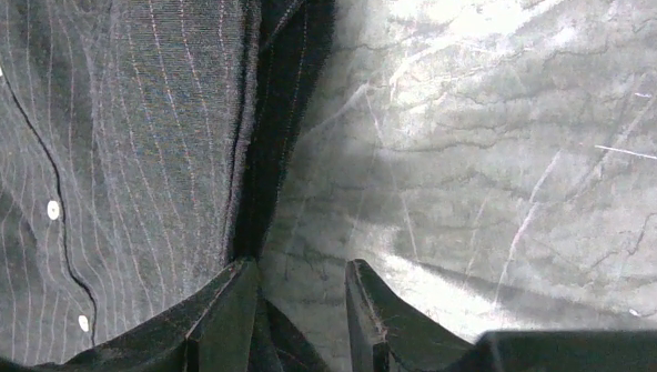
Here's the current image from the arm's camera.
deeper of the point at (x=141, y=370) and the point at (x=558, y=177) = the point at (x=558, y=177)
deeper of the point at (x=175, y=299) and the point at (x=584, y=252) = the point at (x=175, y=299)
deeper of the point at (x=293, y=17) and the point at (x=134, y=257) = the point at (x=134, y=257)
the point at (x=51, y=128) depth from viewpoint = 24.8 cm
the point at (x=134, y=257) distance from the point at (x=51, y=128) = 10.0 cm
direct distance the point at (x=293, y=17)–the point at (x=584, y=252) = 10.4 cm
